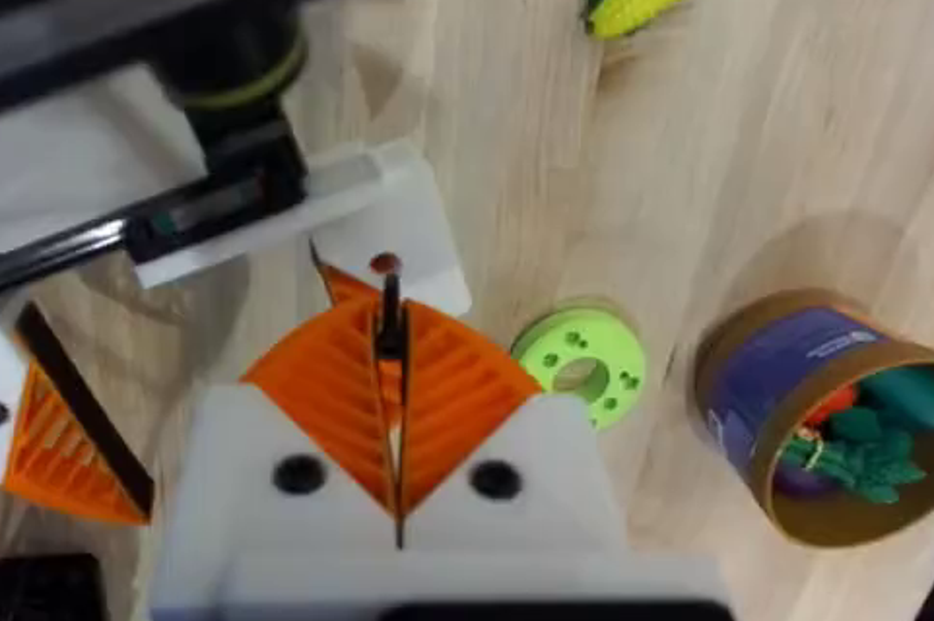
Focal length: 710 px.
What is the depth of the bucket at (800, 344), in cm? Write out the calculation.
True span ~ 15.8 cm
Edge pixels: (767, 297), (921, 517)
Span in pixels = sqrt((921 - 767)**2 + (517 - 297)**2) = 269 px
Depth = focal length * true span / span in pixels = 710 * 15.8 / 269 = 41.7 cm
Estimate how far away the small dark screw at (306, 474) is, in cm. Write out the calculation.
True span ~ 1.0 cm
Edge pixels: (274, 474), (325, 474)
Span in pixels = 325 - 274 = 51 px
Depth = focal length * true span / span in pixels = 710 * 1.0 / 51 = 13.9 cm
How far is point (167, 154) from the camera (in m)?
0.158
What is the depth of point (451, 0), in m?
0.354
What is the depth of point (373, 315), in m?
0.191
